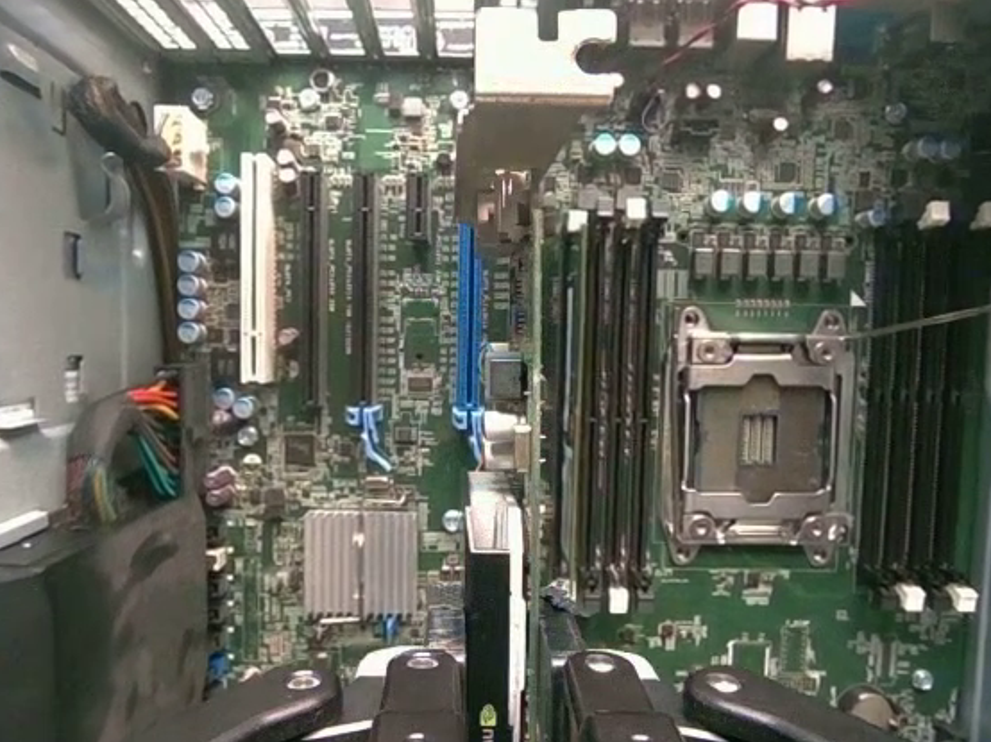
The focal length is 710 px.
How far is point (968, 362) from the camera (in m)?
0.277
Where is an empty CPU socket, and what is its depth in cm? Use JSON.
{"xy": [757, 424], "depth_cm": 27.9}
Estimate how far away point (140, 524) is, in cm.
21.3
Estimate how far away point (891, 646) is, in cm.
28.7
